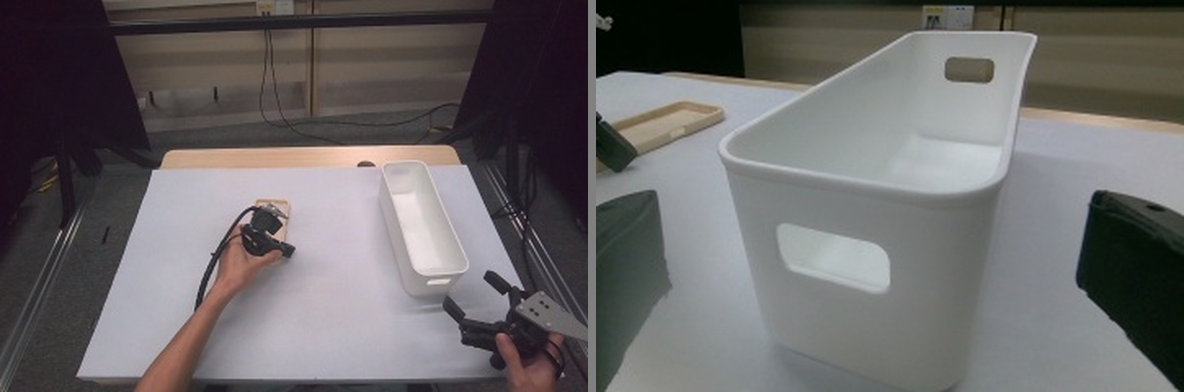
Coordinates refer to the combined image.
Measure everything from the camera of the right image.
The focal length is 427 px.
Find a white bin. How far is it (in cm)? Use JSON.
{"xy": [877, 185], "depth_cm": 12.0}
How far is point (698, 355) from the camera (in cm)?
19.2
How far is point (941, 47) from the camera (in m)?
0.356
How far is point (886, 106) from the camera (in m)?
0.316
